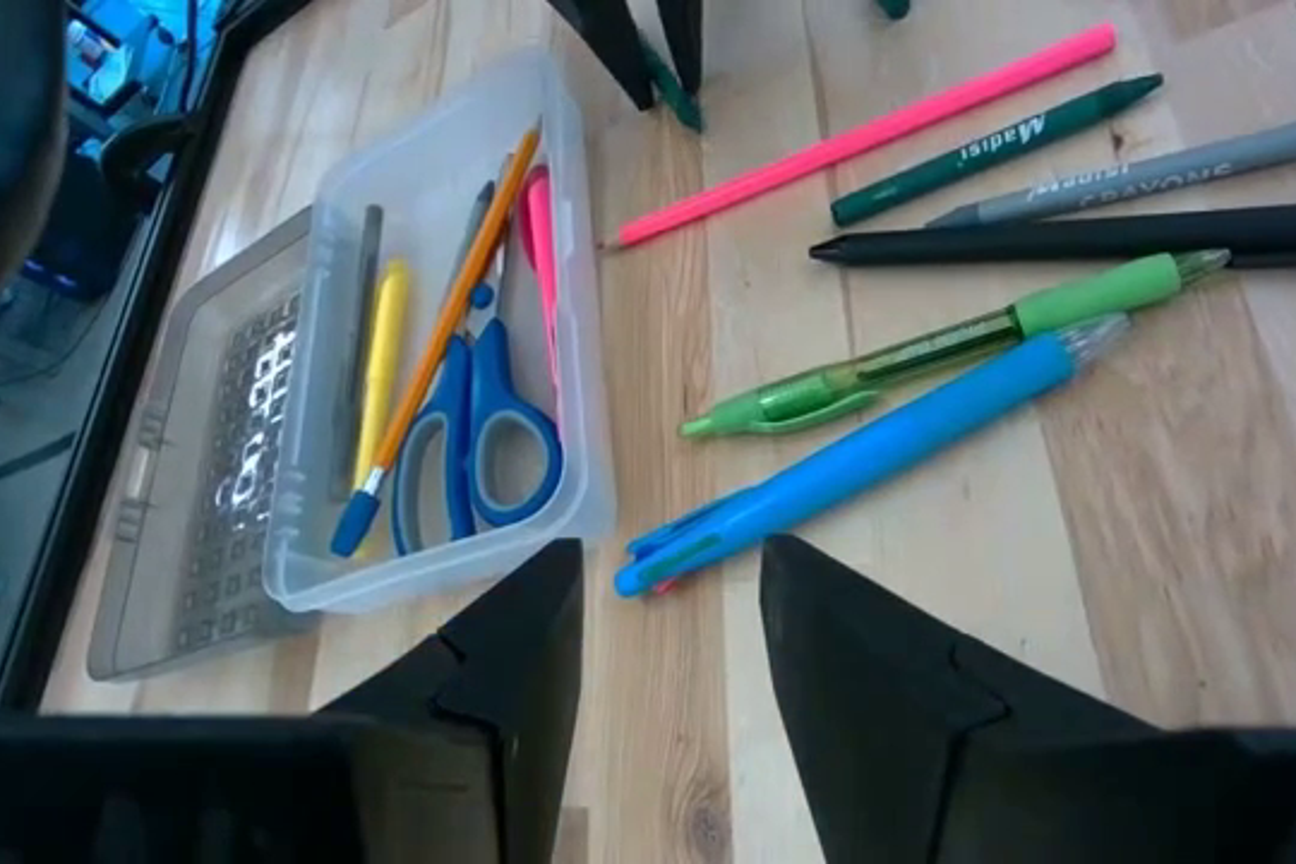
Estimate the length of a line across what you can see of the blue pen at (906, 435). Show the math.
Real size ≈ 14.8 cm
Edges: (614, 585), (1127, 323)
Size in the image = √((1127 - 614)² + (585 - 323)²) = 576 px
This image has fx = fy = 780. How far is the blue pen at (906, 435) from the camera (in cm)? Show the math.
Depth = focal length × real size / size in the image = 780 × 14.8 / 576 = 20.0 cm
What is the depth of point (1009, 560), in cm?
18.4
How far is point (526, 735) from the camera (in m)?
0.07
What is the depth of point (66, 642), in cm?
42.7
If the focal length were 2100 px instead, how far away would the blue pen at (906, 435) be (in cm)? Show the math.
Depth = focal length × real size / size in the image = 2100 × 14.8 / 576 = 54.0 cm
